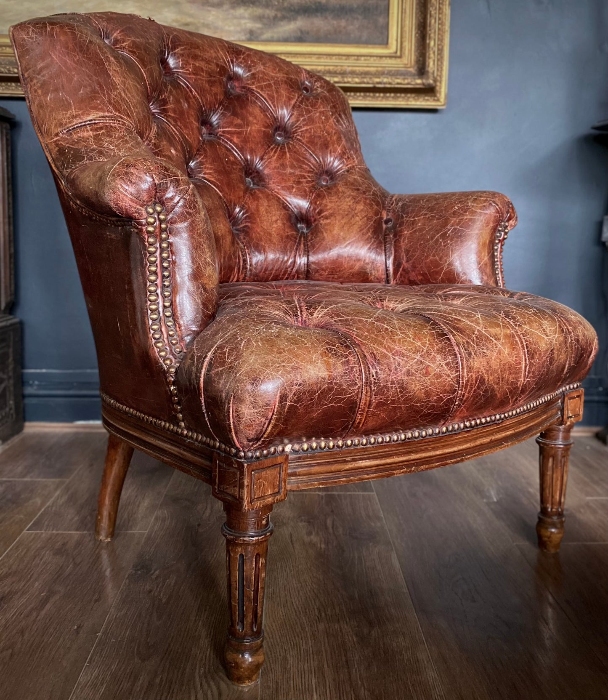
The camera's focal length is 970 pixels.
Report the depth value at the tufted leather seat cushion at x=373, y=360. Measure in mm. 1120
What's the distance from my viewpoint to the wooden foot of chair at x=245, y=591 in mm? 1155
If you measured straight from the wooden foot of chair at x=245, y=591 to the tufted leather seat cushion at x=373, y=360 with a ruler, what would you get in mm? 315
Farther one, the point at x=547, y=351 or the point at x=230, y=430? point at x=547, y=351
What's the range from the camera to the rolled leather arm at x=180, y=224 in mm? 1178
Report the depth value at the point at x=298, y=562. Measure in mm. 1487
